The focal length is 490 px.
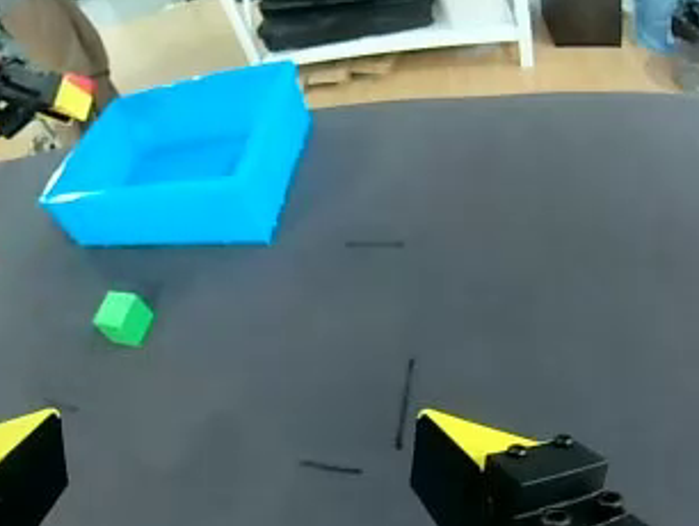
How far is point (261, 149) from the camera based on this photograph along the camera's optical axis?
355 mm

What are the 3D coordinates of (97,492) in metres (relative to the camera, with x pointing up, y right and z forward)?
(-0.160, -0.164, 0.270)

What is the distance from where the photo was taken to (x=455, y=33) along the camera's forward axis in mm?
1639

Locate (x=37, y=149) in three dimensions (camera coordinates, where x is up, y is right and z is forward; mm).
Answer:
(618, -1653, 2162)

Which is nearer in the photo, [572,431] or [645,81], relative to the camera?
[572,431]

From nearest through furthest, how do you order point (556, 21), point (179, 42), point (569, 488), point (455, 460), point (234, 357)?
point (569, 488)
point (455, 460)
point (234, 357)
point (556, 21)
point (179, 42)

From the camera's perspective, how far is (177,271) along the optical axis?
0.389m

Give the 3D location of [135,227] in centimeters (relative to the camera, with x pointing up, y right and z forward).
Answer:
(3.1, -18.5, 39.2)

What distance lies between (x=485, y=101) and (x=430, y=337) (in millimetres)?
250

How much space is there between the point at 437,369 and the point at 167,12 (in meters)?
3.729

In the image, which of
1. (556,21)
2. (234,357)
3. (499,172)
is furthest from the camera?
(556,21)

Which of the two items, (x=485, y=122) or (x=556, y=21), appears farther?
(x=556, y=21)

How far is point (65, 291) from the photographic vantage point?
40.7 centimetres

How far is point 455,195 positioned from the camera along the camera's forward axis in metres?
0.368

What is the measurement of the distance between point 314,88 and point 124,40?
2.054m

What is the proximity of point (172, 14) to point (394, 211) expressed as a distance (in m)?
3.466

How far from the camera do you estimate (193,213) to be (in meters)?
0.361

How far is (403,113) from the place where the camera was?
448mm

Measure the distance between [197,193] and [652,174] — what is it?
14.13 inches

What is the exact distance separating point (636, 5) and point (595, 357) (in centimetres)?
192.3

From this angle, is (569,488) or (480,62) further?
(480,62)

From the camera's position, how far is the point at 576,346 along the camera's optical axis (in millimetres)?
269

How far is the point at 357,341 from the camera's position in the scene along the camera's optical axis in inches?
12.17
